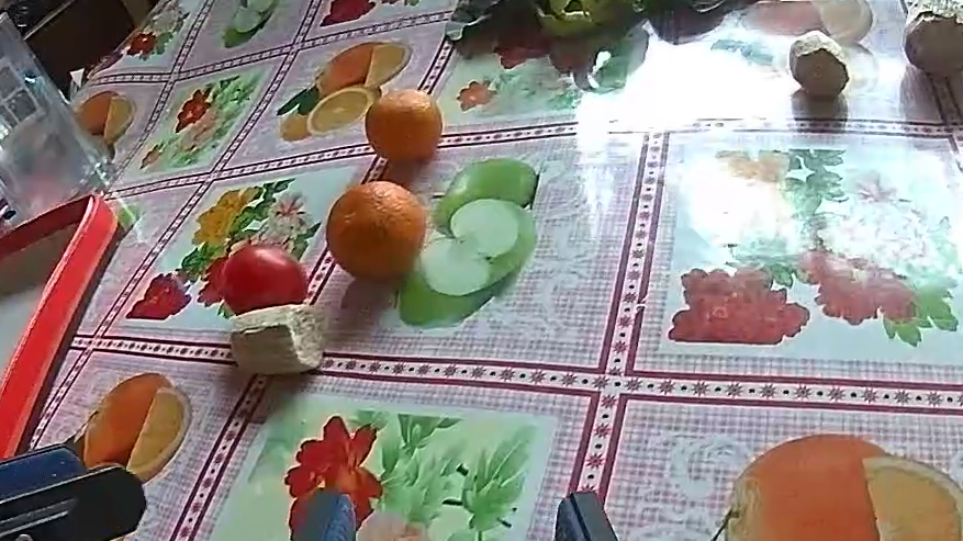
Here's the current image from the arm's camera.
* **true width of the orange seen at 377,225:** 1.4 inches
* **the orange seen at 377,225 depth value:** 9.1 inches
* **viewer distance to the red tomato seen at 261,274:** 9.4 inches
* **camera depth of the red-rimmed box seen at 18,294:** 14.6 inches
